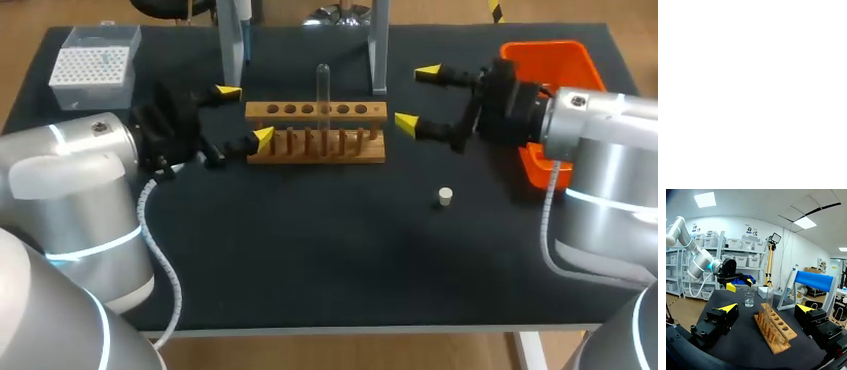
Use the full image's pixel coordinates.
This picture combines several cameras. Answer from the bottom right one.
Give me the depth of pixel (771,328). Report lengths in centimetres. 22.8 centimetres
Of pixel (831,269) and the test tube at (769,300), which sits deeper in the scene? pixel (831,269)
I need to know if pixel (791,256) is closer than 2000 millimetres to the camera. no
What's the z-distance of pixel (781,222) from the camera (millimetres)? 2134 millimetres
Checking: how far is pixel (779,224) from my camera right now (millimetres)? 2285 millimetres
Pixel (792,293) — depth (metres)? 2.281 metres
